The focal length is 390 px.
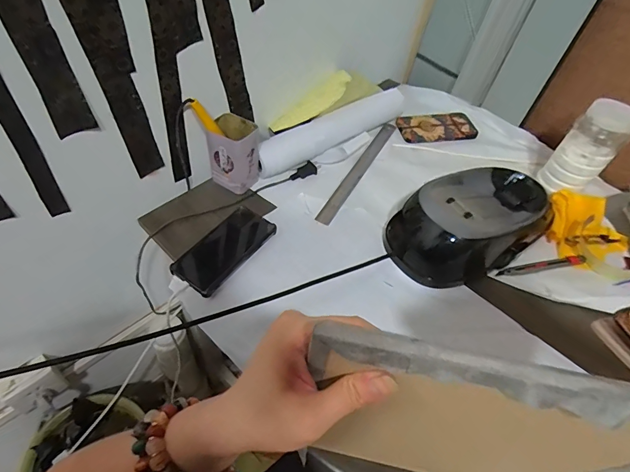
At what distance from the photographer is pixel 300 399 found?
236mm

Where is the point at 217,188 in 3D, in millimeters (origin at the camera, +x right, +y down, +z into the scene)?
(-182, -89, 720)

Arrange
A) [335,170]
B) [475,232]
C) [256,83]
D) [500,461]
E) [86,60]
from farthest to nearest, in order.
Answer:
[335,170] → [256,83] → [475,232] → [86,60] → [500,461]

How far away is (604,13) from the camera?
0.691 meters

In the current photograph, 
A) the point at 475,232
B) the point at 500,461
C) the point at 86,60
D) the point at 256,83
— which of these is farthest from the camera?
the point at 256,83

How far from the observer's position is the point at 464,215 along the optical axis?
59.9cm

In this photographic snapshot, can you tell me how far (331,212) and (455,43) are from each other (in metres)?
0.517

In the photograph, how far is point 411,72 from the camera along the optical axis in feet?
3.148

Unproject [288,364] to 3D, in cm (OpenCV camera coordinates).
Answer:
(-1.7, 7.9, 24.3)

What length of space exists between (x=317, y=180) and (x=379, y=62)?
0.346m

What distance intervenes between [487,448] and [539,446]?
4.7 cm

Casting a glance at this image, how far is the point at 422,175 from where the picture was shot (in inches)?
30.28

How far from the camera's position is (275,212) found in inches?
26.36

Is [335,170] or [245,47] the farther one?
[335,170]

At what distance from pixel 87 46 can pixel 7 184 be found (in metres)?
0.444

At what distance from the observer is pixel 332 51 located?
76.6 centimetres

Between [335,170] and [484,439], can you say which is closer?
[484,439]

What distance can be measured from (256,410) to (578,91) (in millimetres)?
837

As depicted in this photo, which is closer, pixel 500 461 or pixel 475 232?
pixel 500 461

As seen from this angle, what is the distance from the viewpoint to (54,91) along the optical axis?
1.520 ft

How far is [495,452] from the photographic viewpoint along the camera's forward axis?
41.7 centimetres

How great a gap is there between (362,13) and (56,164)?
602mm

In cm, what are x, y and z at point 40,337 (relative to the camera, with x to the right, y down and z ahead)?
(-47.4, 17.5, 64.6)
